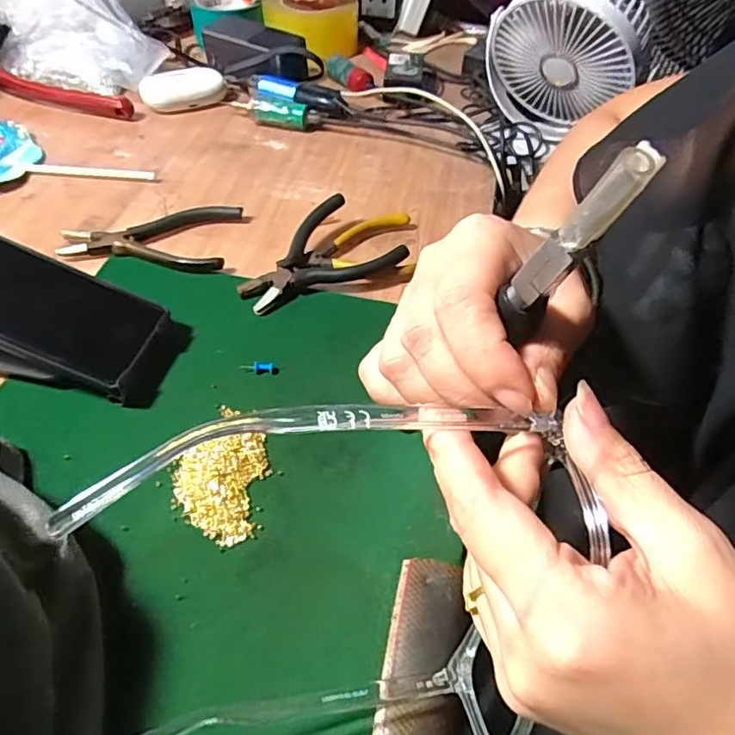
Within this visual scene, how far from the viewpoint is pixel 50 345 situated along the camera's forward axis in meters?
0.340

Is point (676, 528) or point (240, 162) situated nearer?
point (676, 528)

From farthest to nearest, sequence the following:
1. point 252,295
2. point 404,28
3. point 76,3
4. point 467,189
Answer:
1. point 404,28
2. point 76,3
3. point 467,189
4. point 252,295

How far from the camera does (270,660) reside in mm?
268

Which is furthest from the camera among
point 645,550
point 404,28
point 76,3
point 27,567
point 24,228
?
point 404,28

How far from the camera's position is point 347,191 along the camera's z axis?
53.0cm

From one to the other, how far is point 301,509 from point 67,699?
0.447 ft

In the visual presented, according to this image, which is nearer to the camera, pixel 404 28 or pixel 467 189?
pixel 467 189

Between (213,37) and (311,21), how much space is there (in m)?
0.125

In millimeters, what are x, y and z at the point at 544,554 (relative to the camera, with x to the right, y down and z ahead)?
(44, 46, 135)

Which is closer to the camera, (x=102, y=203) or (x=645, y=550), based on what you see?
(x=645, y=550)

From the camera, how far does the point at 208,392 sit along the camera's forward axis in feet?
1.213

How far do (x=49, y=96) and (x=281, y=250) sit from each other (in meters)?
0.365

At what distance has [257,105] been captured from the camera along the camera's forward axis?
0.588 meters

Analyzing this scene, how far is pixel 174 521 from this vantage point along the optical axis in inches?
12.18

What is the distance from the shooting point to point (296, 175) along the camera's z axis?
54.8 cm

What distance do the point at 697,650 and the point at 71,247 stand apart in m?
0.475

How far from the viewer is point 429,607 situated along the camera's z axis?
28.0cm

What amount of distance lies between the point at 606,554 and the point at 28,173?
58.0cm

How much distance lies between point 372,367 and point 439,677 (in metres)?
0.146

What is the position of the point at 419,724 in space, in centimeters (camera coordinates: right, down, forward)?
(2.3, 16.1, 24.8)

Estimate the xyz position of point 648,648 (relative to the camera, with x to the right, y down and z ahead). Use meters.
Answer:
(0.063, 0.063, 0.124)

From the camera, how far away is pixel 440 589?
0.940 feet
